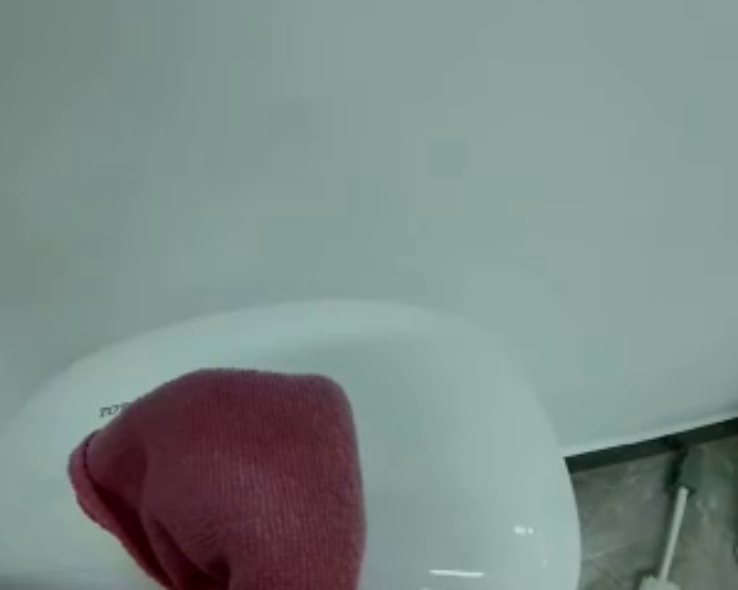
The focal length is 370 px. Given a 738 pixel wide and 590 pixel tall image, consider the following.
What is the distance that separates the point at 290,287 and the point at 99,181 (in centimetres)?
19.0

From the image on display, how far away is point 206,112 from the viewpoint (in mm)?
254

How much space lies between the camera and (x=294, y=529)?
2.72 inches

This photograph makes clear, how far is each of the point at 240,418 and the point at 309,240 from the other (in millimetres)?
259

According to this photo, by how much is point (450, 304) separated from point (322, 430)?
0.33m

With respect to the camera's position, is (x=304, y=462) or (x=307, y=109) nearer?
(x=304, y=462)

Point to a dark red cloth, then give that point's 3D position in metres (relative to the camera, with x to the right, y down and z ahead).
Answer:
(245,502), at (-0.027, 0.046, 0.071)

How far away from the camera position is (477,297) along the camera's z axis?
0.40m

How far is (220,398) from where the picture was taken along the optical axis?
0.284 feet

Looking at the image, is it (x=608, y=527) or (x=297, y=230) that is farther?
(x=608, y=527)

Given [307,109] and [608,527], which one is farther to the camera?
[608,527]

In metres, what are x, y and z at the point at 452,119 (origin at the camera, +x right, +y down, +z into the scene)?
(0.065, -0.132, 0.290)

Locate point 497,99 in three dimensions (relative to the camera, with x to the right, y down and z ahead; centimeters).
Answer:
(9.8, -14.7, 28.5)

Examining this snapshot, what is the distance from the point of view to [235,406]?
0.09m

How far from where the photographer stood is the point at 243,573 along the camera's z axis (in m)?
0.06

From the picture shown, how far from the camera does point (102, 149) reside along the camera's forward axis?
0.25 m

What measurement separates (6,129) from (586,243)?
512 millimetres

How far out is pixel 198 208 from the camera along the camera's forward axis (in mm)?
294
